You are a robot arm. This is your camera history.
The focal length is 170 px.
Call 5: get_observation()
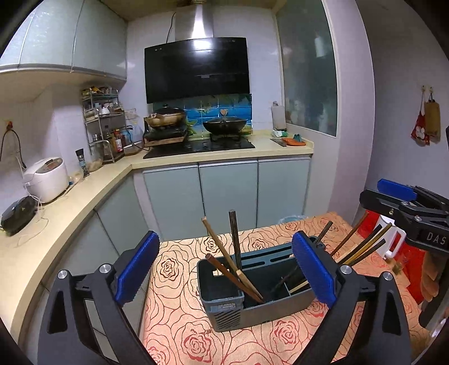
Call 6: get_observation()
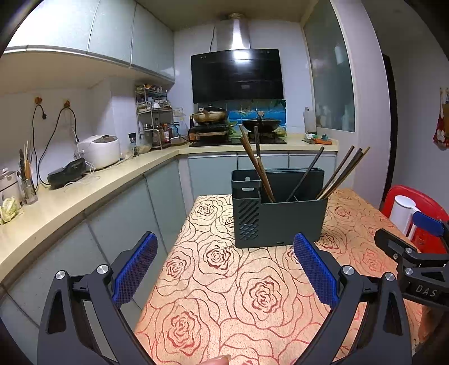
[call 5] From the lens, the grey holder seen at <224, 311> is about 201 mm away.
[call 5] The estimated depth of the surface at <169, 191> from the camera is 1088 mm.
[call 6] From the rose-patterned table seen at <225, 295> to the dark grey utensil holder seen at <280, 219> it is 188 mm.
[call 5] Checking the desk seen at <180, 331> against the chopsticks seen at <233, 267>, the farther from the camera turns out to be the desk.
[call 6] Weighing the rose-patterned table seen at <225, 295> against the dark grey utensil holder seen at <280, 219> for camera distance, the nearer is the rose-patterned table.
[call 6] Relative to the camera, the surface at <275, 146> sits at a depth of 1129 mm.
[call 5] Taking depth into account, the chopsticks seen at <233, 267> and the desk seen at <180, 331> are 226 mm apart.
